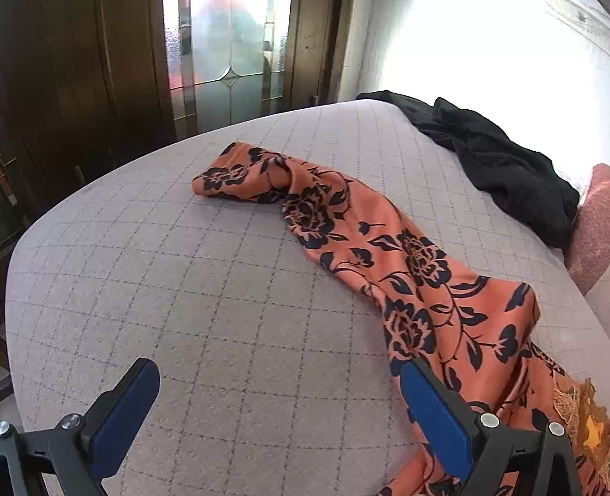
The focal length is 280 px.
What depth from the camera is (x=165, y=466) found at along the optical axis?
0.11 m

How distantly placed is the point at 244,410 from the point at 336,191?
0.21 meters

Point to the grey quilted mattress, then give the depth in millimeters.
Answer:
[211,284], 204 millimeters

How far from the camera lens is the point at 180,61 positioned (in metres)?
0.54

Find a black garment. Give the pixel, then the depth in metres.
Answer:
(505,169), 0.361 metres

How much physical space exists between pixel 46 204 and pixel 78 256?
1.713 feet

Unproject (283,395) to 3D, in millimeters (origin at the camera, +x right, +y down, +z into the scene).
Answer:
(-12, 90, 156)

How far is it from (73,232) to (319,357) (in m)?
0.27

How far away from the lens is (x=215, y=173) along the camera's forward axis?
0.27 m

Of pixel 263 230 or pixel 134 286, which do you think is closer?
pixel 134 286

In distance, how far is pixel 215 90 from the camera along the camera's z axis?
665 millimetres

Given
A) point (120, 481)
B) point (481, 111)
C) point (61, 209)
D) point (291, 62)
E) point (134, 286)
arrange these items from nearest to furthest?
point (120, 481) < point (134, 286) < point (61, 209) < point (481, 111) < point (291, 62)

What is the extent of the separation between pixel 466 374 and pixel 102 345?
262mm

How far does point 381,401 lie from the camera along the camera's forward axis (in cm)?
16.4

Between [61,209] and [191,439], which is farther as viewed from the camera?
[61,209]

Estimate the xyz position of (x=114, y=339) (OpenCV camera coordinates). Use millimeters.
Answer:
(-132, 61, 158)

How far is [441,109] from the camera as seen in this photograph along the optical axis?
0.49 metres

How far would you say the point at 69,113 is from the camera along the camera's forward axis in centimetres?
41.9

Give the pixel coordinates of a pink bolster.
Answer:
(602, 219)

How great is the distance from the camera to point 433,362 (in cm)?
16.9
